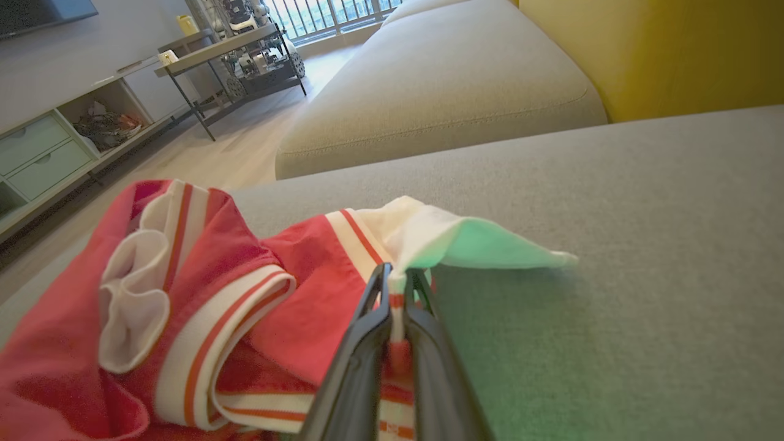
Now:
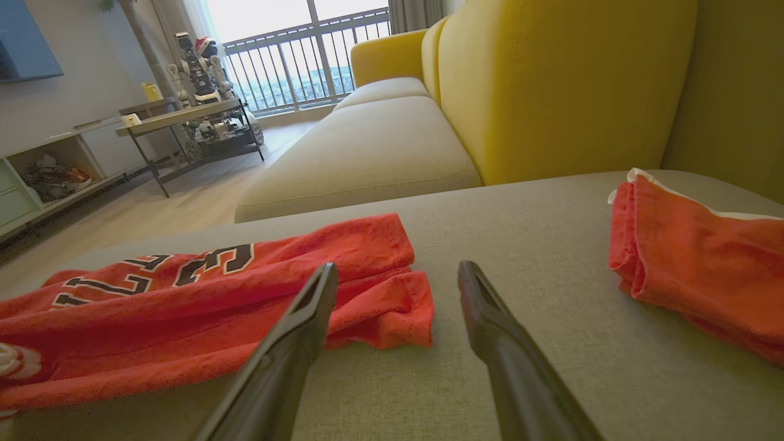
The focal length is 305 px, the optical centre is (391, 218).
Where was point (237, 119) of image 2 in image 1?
[276, 49]
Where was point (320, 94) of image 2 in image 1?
[363, 13]
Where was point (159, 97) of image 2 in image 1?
[195, 29]
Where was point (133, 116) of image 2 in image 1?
[169, 53]
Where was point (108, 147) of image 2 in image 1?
[151, 90]
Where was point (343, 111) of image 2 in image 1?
[394, 25]
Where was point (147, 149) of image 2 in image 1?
[188, 89]
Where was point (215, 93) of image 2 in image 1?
[251, 20]
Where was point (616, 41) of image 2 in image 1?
out of view
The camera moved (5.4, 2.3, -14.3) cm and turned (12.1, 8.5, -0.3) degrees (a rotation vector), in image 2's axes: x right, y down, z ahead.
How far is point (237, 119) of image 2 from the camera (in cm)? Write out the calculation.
Same point in image 1: (276, 49)
Lens distortion: small
With the camera's turn undone = (276, 49) rotated by (-12.1, -8.5, 0.3) degrees = (235, 117)
Parallax in x = 235 − 237 = -2 px, too small to triangulate
Estimated depth ≈ 250.6 cm
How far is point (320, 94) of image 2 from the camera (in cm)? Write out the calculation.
Same point in image 1: (363, 13)
Lens distortion: small
With the camera's turn undone = (363, 13) rotated by (-12.1, -8.5, 0.3) degrees = (323, 92)
Parallax in x = 323 − 320 = 3 px, too small to triangulate
Estimated depth ≈ 317.6 cm
